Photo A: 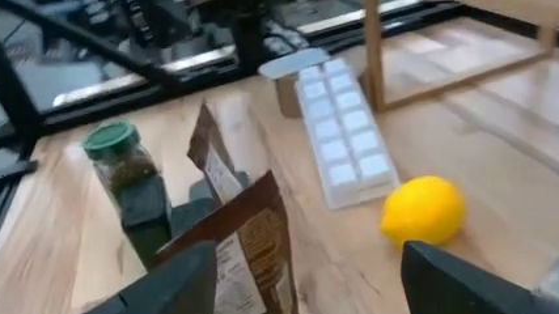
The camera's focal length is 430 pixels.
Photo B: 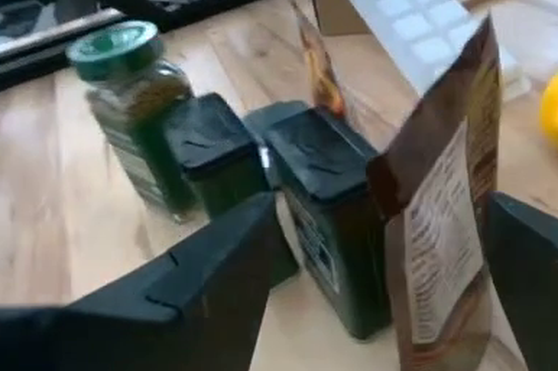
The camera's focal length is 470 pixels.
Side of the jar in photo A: left.
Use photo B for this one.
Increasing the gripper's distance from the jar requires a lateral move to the right.
